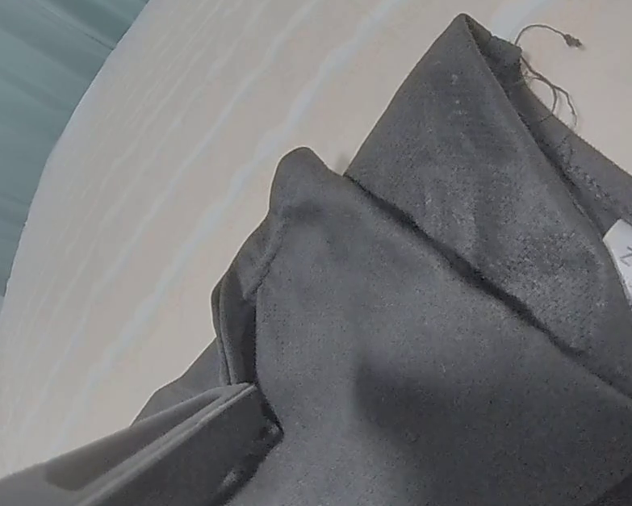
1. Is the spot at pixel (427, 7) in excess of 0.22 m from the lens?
No
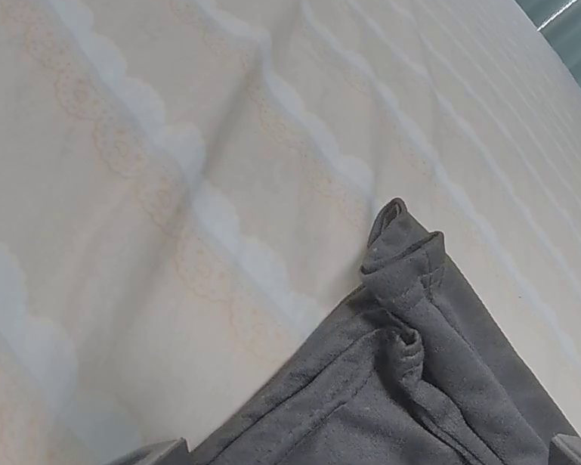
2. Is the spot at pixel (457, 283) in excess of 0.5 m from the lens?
No
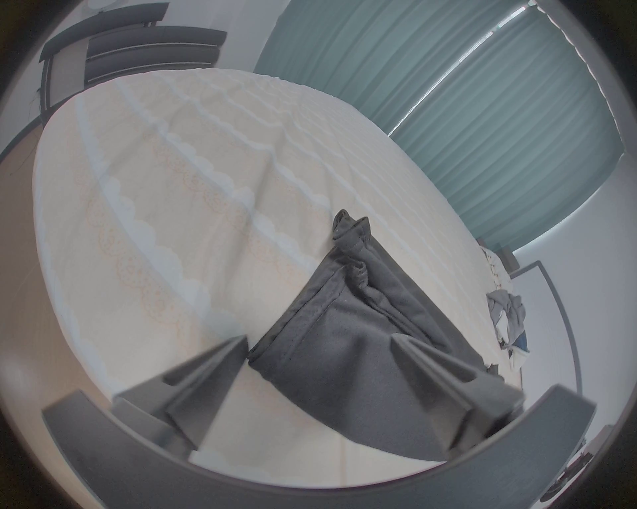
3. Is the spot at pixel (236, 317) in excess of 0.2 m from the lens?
No
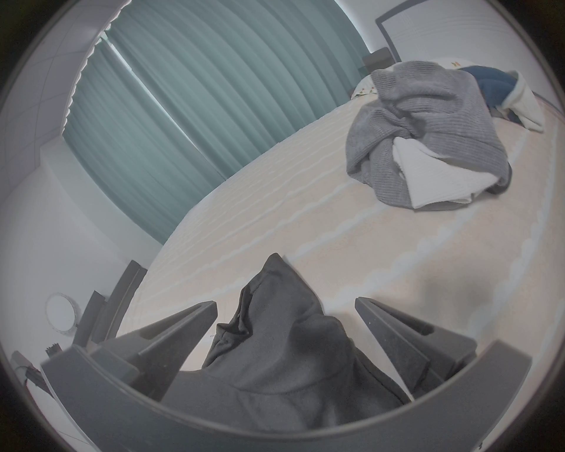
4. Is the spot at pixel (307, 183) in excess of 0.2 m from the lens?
Yes
